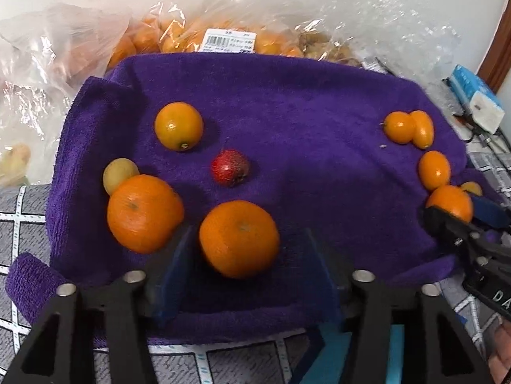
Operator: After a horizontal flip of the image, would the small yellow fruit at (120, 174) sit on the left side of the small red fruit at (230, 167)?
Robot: no
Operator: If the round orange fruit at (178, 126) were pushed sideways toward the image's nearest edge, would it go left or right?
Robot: left
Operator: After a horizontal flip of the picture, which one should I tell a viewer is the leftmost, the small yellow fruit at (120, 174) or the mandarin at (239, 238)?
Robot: the mandarin
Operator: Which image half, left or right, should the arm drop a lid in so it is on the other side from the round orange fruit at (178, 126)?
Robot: right
